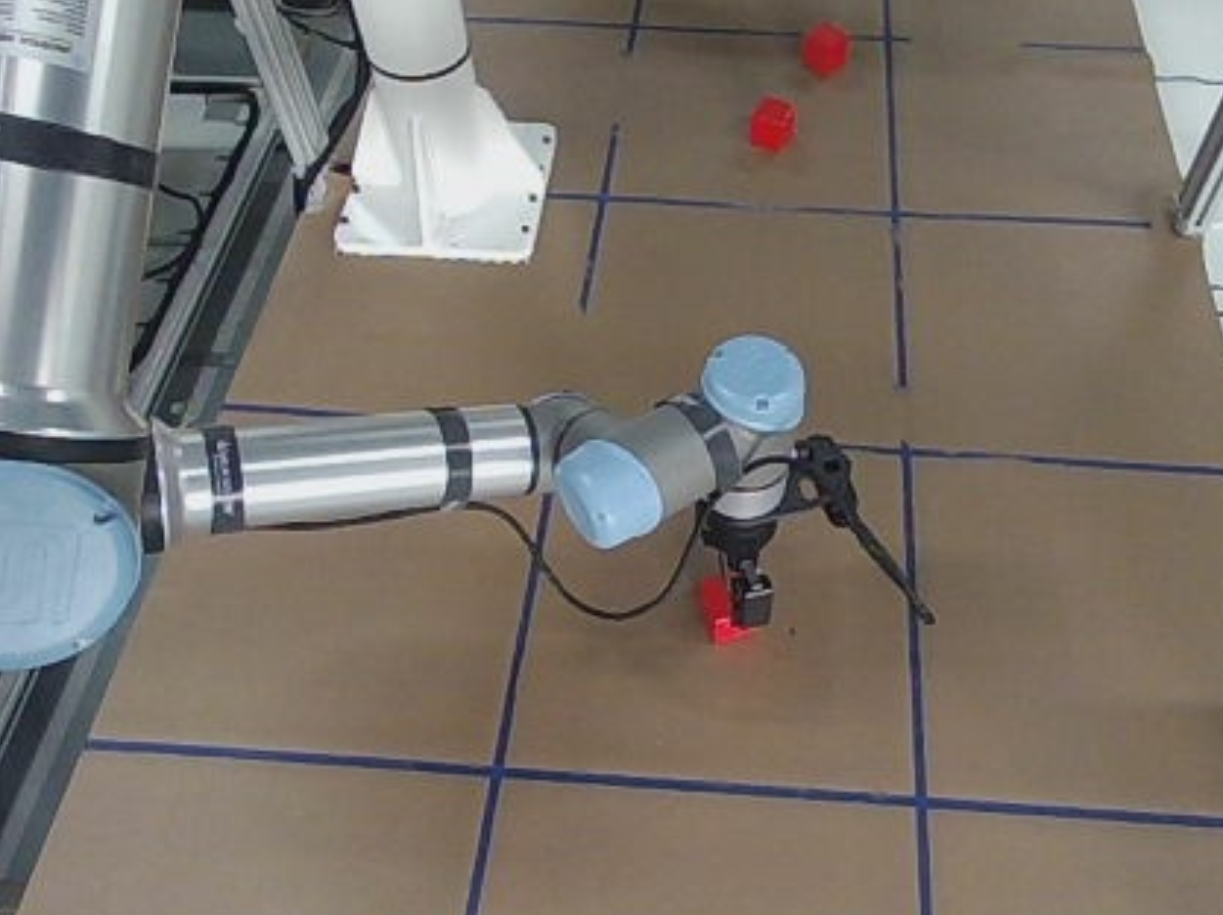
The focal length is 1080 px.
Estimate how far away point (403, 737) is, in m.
1.05
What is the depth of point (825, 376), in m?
1.30
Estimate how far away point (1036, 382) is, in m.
1.30
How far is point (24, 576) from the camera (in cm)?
55.3
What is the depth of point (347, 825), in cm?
99.4
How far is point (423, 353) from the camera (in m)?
1.32
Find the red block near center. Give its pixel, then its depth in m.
(772, 121), 1.518 m
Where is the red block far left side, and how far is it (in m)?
(825, 45), 1.621 m
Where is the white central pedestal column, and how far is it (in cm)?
(438, 171), 137.6 cm
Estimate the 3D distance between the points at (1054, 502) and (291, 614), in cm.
82.5
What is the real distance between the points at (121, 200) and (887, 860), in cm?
79.4
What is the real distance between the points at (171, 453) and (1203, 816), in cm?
92.5
